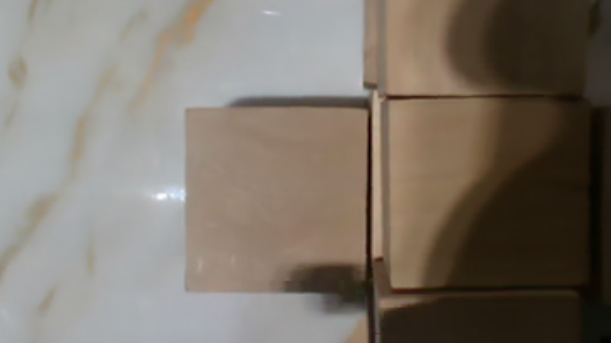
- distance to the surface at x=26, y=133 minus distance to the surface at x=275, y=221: 77 millimeters
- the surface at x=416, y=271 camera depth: 209 millimeters
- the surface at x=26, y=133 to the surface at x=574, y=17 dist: 224 millimeters
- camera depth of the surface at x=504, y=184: 209 millimeters
